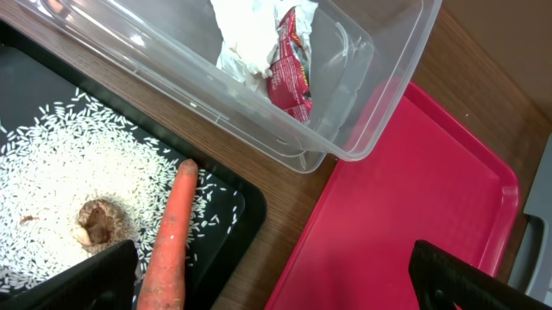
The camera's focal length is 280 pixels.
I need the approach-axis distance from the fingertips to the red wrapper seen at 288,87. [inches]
7.1 in.
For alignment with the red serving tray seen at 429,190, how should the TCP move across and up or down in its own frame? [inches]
8.0 in right / 5.2 in down.
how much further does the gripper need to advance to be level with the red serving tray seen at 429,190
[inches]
9.5 in.
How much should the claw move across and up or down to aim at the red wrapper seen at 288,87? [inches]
0.4 in right / 0.7 in up.
